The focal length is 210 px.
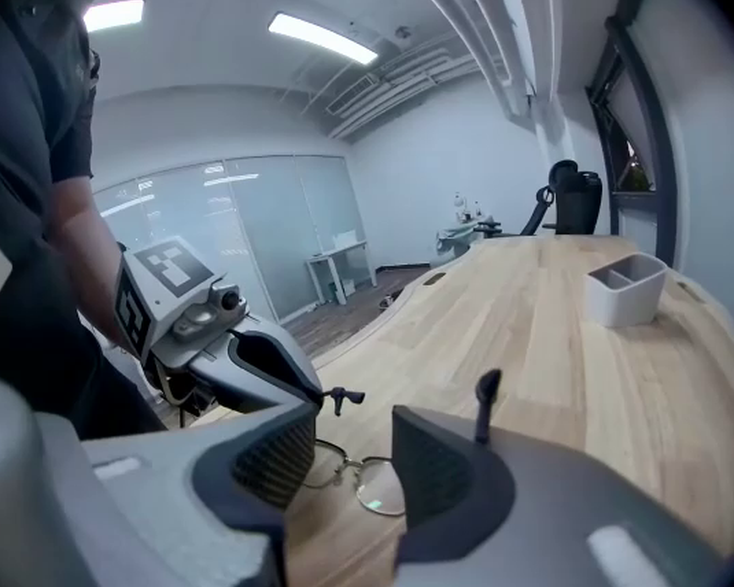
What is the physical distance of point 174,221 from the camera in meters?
1.83

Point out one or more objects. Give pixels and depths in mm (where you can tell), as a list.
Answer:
- small white container (627,290)
- lenses (375,487): 137 mm

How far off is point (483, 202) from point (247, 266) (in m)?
3.43

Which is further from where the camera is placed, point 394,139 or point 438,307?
point 394,139

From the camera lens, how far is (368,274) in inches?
157.39

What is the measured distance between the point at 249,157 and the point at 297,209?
3.484ft

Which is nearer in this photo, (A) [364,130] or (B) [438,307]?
(B) [438,307]

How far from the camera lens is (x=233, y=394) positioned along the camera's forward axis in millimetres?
124

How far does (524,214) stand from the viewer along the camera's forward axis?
236.3 centimetres

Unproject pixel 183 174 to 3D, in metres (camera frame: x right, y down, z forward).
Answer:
(-2.245, -1.518, 1.816)

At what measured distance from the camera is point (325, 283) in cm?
336.9

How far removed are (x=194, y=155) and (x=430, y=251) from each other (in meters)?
3.79

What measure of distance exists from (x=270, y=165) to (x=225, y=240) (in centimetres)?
135.2

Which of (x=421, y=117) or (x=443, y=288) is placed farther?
(x=421, y=117)

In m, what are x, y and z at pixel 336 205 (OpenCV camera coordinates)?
(-0.533, -1.616, 3.584)

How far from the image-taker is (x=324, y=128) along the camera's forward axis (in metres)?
3.23

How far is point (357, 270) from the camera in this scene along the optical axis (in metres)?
3.81

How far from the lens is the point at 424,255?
3.59 meters
